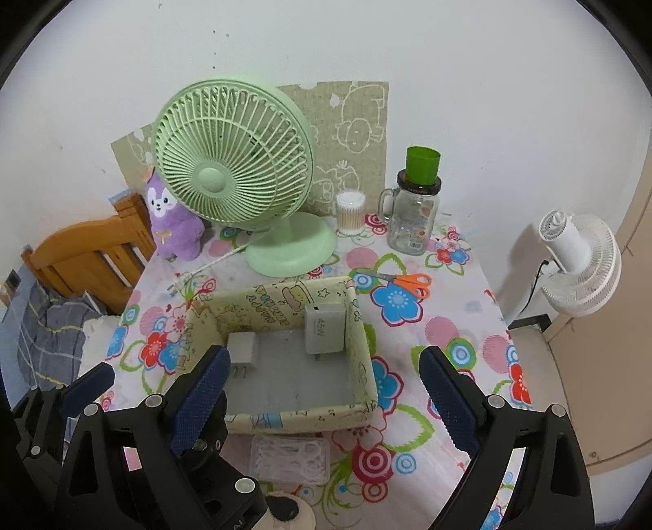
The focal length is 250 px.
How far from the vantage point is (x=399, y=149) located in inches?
16.81

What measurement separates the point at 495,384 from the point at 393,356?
6.27 inches

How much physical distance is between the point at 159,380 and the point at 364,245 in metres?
0.426

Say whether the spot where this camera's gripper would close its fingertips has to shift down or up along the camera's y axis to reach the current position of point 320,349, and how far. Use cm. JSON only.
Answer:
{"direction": "down", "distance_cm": 4.8}

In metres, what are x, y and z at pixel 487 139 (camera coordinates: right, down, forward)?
(0.344, -0.294, 0.386)

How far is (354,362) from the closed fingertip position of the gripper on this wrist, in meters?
0.134

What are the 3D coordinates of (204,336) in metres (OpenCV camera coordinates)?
(-0.147, 0.071, 0.280)

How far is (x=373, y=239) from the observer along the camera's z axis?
1.550 ft

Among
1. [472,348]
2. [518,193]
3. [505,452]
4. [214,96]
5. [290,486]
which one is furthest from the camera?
[518,193]

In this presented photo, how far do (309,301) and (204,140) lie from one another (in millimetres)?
219

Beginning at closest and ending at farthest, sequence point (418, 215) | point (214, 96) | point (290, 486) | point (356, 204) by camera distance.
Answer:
1. point (214, 96)
2. point (290, 486)
3. point (418, 215)
4. point (356, 204)

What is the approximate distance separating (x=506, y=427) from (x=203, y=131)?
0.990 feet

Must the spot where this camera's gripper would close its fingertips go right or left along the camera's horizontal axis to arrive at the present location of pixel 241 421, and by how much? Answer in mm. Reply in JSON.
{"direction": "left", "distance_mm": 73}

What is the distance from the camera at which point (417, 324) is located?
34.3cm

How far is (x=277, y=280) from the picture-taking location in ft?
1.390

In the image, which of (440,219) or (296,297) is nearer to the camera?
(296,297)

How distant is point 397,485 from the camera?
203 mm

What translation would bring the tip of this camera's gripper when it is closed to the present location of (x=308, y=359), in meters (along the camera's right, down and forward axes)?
(-0.022, 0.068, 0.186)

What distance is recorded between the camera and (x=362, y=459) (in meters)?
0.231

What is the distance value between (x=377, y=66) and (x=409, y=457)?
0.573m

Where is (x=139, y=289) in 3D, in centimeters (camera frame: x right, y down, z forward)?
(-40.1, 2.1, 43.6)

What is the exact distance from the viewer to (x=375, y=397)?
0.194m

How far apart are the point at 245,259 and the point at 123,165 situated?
0.393 meters

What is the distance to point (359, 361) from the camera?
0.736ft

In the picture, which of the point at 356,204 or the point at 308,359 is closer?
the point at 308,359

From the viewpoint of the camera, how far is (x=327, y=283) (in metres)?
0.287

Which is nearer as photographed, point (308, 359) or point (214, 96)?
point (214, 96)
